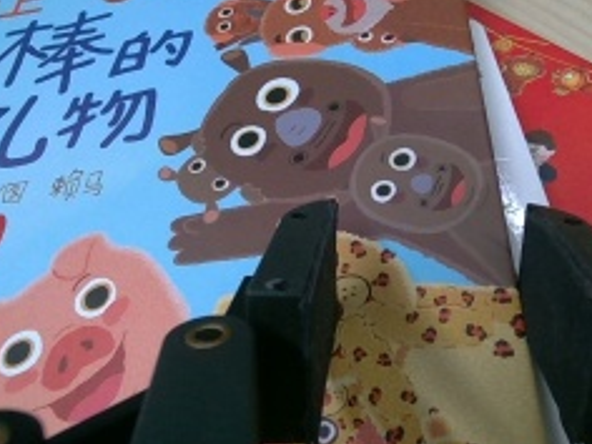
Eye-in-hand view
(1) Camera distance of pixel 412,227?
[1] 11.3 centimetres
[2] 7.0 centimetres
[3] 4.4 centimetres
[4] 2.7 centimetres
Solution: 1
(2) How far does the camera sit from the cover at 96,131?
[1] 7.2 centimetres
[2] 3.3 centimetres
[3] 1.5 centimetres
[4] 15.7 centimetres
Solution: 4
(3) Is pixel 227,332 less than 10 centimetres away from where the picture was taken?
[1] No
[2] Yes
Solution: 2
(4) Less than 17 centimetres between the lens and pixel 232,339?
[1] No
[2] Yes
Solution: 2
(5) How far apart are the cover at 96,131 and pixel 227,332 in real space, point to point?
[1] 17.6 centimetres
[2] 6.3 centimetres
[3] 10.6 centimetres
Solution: 3
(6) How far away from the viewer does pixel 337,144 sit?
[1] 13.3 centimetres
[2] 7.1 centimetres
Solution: 1
